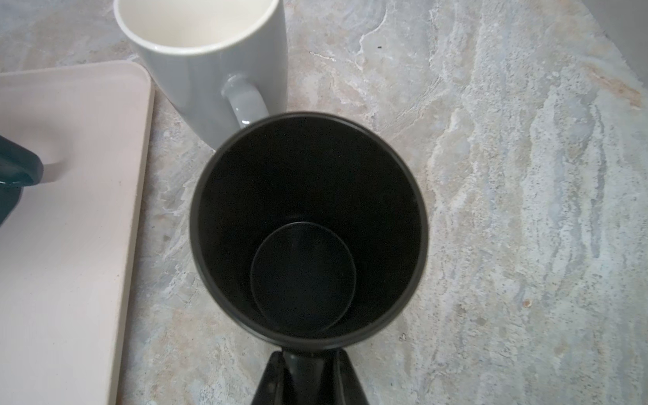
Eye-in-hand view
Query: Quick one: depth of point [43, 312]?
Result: 0.163 m from the camera.
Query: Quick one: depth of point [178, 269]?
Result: 0.179 m from the camera.
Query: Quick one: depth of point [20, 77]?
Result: 0.238 m from the camera.
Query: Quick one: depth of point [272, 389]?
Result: 0.068 m from the camera.
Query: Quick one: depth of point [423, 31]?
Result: 0.282 m from the camera.
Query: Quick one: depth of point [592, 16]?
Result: 0.292 m from the camera.
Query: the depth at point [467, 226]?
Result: Estimated at 0.198 m.
